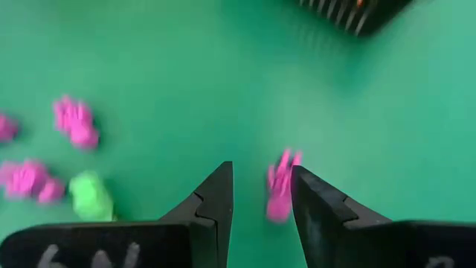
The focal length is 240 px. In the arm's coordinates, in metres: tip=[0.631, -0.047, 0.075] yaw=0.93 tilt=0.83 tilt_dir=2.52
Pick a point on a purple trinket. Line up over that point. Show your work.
Purple trinket: pixel (280, 187)
Where the gripper would land: (260, 192)
Offset right in the image: about 0.012 m
Offset up in the image: about 0.003 m
Image right, in the arm's axes = (cos(yaw), sin(yaw)) = (cos(0.93), sin(0.93)) = (0.598, 0.802)
Image up, in the arm's axes = (-sin(yaw), cos(yaw)) = (-0.802, 0.598)
Move = offset right * image right + offset up * image up = 0.012 * (0.598, 0.802) + 0.003 * (-0.802, 0.598) = (0.005, 0.011) m
New position = tip + move = (0.631, -0.047) + (0.005, 0.011) = (0.636, -0.036) m
Distance to move = sqrt(0.005^2 + 0.011^2) = 0.012 m
Lined up before the move (within 0.02 m)? 0.012 < 0.02, so yes
